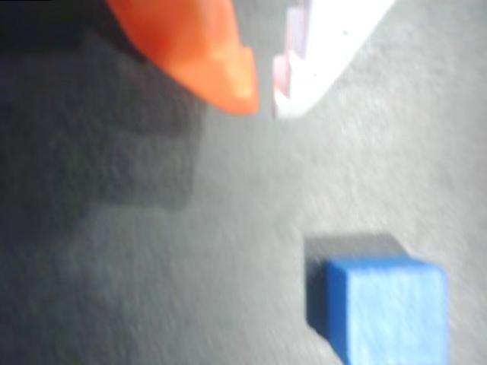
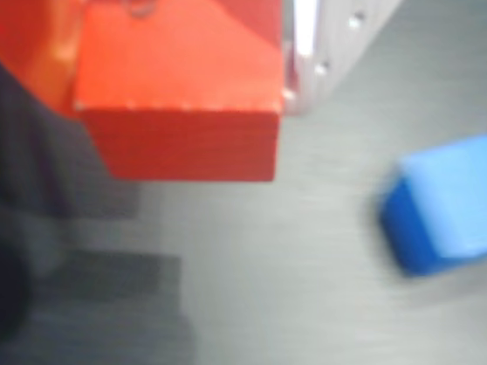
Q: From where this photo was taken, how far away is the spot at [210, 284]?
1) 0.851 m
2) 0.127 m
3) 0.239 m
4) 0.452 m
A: 2
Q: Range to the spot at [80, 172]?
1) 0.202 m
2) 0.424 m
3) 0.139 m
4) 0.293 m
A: 3
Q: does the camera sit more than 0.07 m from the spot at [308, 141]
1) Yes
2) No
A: 1
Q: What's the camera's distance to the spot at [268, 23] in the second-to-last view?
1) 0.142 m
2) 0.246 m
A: 1
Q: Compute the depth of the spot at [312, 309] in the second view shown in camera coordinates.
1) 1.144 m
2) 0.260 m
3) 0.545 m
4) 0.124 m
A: 4
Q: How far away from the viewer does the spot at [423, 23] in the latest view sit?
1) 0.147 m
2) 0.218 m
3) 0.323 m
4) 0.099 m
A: 1
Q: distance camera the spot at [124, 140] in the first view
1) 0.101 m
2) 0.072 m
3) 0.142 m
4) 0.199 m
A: 3
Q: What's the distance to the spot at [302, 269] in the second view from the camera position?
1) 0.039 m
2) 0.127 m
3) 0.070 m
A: 2
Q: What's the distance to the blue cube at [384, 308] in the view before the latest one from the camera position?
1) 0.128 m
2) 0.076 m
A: 1
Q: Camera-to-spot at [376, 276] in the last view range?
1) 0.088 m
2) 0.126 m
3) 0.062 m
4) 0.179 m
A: 2
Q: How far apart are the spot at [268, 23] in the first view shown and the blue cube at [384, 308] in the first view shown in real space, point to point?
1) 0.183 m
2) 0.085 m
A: 2
